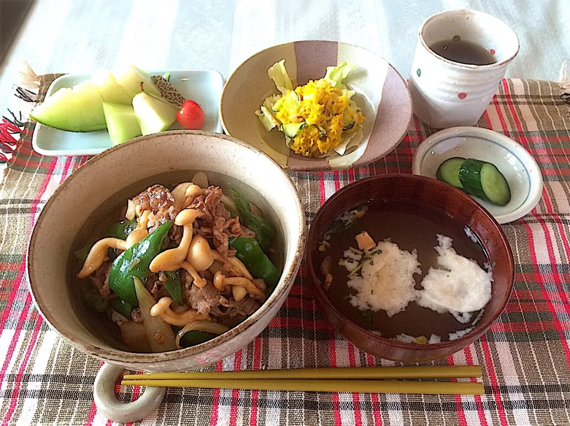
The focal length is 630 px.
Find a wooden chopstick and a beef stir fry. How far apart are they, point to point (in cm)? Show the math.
Wooden chopstick: pixel (329, 385), depth ~ 36.4 cm
Beef stir fry: pixel (180, 266), depth ~ 34.2 cm
Difference across the image ~ 10.8 cm
Depth difference = 36.4 - 34.2 = 2.2 cm
Total distance = sqrt(difference across the image**2 + depth difference**2) = sqrt(10.8**2 + 2.2**2) = 11.0 cm
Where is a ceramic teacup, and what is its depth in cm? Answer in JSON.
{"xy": [455, 78], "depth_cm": 46.1}
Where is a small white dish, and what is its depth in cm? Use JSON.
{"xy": [101, 140], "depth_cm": 52.6}
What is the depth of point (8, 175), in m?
0.47
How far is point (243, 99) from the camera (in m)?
0.51
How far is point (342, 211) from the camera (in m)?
0.42
